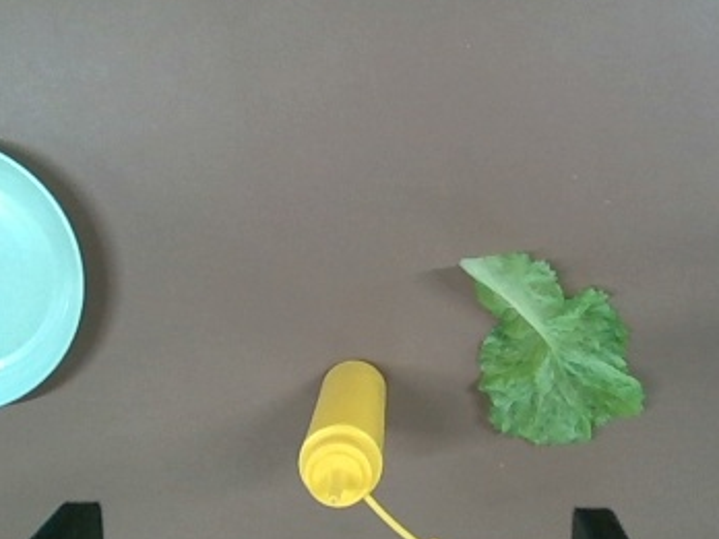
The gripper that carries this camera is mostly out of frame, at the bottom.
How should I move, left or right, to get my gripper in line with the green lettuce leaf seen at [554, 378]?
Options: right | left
right
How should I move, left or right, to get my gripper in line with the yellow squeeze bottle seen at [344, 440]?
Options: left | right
left
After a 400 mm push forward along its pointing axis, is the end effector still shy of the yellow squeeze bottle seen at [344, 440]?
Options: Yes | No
No
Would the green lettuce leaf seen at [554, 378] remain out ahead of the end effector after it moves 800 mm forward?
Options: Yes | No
No
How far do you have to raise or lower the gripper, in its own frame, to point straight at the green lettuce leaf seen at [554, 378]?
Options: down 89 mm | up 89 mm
down 89 mm
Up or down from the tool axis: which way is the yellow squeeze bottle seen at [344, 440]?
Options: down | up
down
